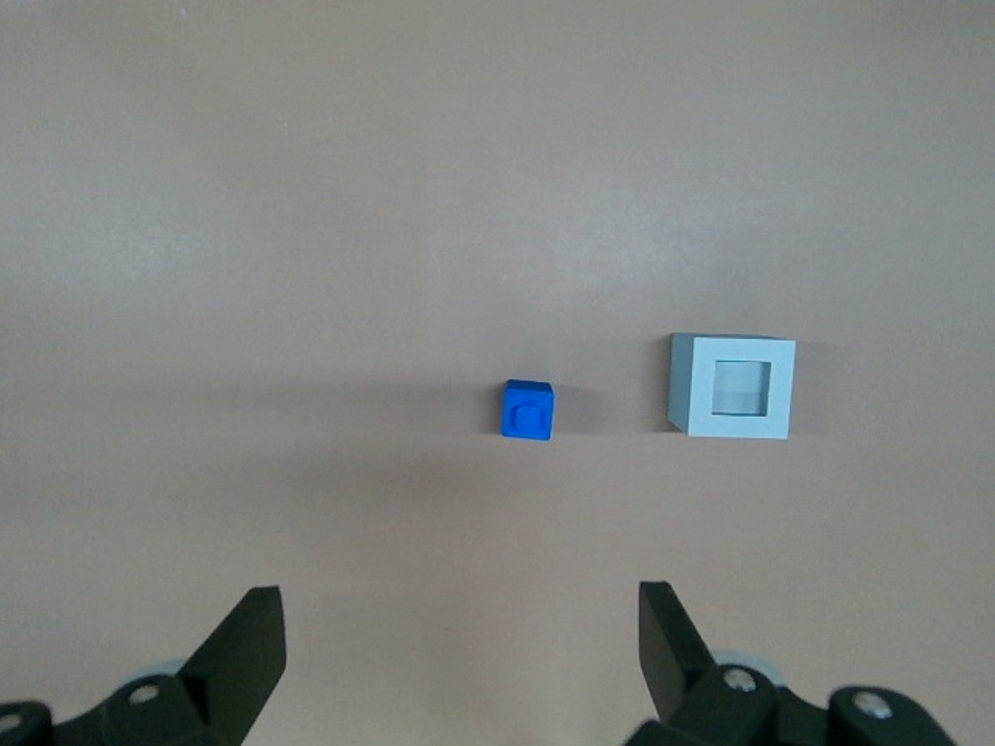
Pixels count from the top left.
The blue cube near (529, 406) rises 0.08 meters from the tabletop.
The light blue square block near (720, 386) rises 0.08 meters from the tabletop.
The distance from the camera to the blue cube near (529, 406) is 0.55 meters.
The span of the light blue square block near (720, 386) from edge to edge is 0.11 meters.
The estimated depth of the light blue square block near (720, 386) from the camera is 0.55 meters.
